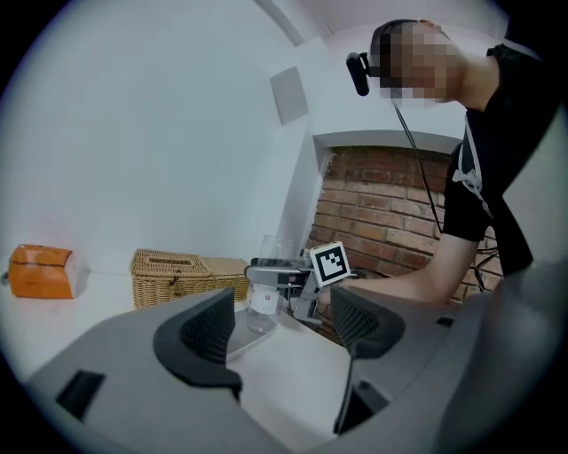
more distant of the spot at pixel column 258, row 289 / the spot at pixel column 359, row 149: The spot at pixel column 359, row 149
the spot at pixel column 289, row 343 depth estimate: 248 mm
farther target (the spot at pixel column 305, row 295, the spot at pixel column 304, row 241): The spot at pixel column 304, row 241
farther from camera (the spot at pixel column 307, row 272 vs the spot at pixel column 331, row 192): The spot at pixel column 331, row 192
